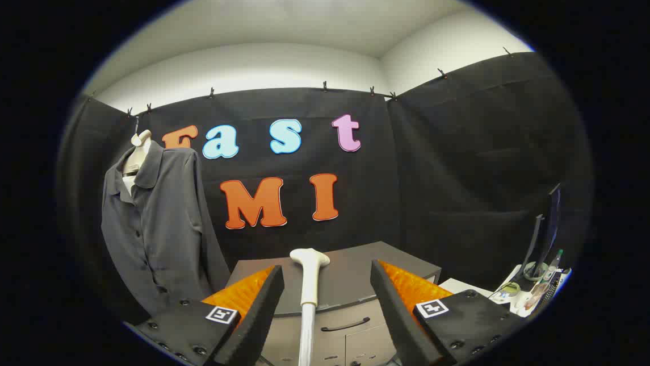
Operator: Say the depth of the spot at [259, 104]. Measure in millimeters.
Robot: ~1051 mm
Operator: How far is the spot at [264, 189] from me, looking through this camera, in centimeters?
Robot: ~106.0 cm
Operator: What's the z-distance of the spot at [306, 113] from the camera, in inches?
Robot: ~44.8 in
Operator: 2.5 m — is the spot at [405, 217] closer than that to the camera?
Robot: yes
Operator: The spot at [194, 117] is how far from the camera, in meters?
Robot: ~0.918 m
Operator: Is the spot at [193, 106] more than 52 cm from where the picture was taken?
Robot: yes
